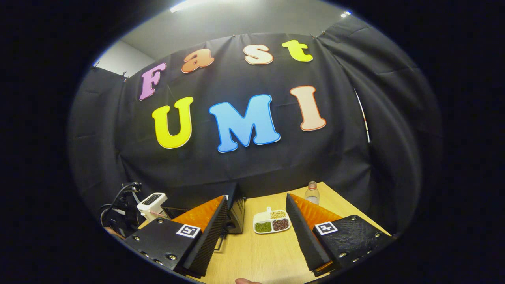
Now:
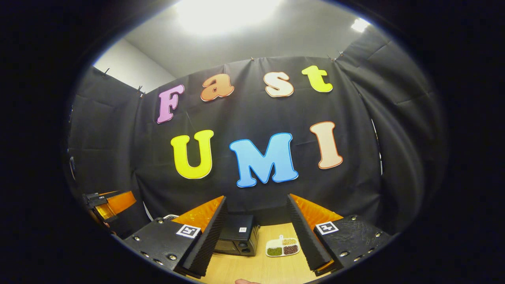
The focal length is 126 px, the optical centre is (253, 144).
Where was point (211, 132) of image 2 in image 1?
[191, 99]
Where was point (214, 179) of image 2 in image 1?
[194, 146]
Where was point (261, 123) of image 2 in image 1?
[240, 87]
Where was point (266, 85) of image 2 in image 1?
[246, 55]
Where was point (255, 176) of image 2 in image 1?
[236, 138]
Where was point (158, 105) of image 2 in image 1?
[140, 84]
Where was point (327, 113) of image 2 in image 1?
[308, 79]
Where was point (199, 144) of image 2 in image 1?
[179, 111]
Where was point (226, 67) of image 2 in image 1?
[207, 43]
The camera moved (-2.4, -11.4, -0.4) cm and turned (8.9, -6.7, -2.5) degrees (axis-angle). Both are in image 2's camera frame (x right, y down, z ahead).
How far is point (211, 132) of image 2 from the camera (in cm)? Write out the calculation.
In image 1: (191, 99)
Lens distortion: too large to triangulate
Depth by eye ~ 64.1 cm
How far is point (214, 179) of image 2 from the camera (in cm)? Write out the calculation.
In image 1: (194, 146)
Lens distortion: too large to triangulate
Depth by eye ~ 63.1 cm
